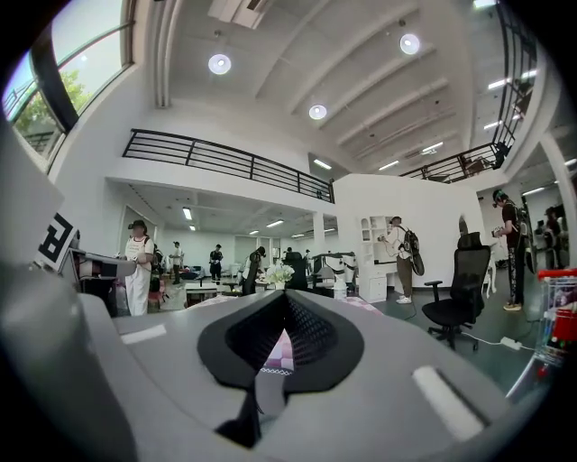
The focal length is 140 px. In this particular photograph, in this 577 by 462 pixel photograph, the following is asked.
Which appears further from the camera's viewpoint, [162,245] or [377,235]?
[162,245]

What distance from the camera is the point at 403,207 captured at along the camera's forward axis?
2.686m

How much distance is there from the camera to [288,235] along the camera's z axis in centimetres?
636.9

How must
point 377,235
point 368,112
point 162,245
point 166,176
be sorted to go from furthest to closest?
point 162,245 > point 368,112 > point 377,235 > point 166,176

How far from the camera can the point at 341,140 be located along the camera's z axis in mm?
5152

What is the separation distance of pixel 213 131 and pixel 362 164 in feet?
20.576

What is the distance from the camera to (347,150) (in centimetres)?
571.2

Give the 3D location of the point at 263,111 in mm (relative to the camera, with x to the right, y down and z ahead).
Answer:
(-799, -3866, 3756)

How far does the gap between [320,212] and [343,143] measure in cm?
382.4

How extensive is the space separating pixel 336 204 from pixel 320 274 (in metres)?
2.483

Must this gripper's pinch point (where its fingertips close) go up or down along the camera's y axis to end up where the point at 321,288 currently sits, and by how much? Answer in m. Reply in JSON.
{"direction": "down", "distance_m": 1.241}

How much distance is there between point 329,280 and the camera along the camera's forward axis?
284.6 cm

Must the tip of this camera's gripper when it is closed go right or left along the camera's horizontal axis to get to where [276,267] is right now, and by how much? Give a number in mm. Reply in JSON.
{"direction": "left", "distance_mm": 57}

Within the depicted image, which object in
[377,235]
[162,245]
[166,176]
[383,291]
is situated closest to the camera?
[166,176]

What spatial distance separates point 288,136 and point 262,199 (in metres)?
2.827

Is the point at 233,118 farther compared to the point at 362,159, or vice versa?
the point at 362,159

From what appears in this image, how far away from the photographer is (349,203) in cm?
387.4

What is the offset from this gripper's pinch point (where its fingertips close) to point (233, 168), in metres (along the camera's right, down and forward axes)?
(-1.300, -1.460, 2.948)

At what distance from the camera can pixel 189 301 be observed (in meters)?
2.125

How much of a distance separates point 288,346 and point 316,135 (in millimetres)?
6239

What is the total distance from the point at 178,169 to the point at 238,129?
84.42 inches

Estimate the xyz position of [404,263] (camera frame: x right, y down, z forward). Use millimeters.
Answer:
(2210, 705, 2049)

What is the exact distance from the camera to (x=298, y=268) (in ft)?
8.188

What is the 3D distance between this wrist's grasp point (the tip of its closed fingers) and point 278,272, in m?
0.683

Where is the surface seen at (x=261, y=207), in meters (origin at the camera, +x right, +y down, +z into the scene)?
(-0.764, -0.561, 4.006)

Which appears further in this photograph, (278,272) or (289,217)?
(289,217)

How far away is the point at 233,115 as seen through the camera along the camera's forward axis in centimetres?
325.0
